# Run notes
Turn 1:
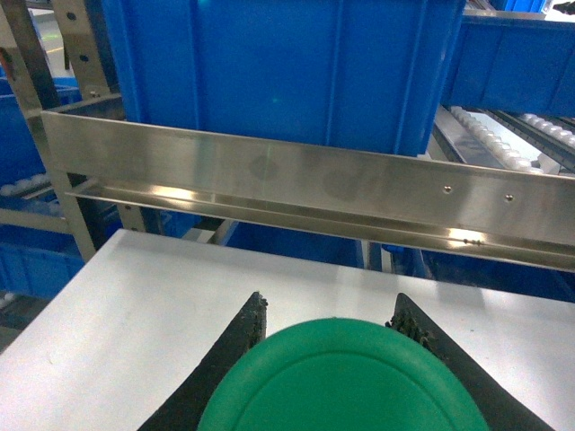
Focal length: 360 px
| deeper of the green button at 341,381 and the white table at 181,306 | The white table |
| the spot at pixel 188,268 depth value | 47.1 cm |
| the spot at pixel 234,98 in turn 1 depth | 36.1 cm |
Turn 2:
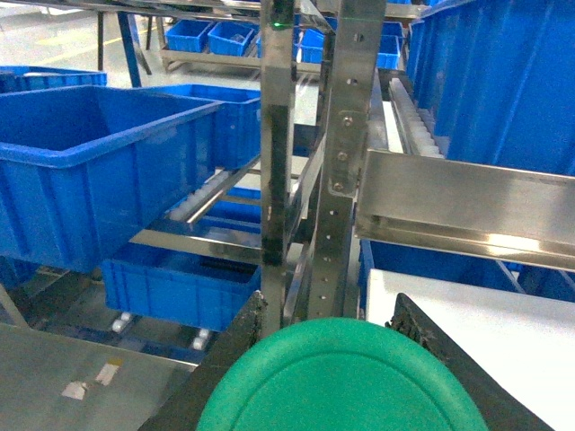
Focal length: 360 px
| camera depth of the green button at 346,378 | 6.5 cm |
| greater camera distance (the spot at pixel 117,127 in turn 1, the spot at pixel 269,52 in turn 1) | The spot at pixel 117,127 in turn 1 |
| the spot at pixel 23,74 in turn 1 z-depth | 50.7 cm |
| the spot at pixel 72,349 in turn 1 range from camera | 37.6 cm |
